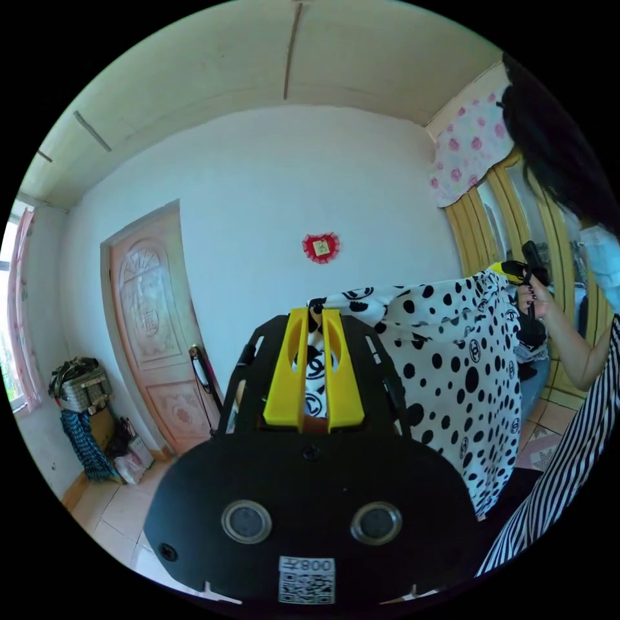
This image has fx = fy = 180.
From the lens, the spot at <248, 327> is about 1.50 metres away.
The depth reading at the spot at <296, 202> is 1.47 metres.
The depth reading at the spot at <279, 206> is 1.45 metres.
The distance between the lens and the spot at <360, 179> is 1.54 metres.
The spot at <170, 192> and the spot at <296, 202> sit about 1.37 metres from each other.
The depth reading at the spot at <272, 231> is 1.46 metres.
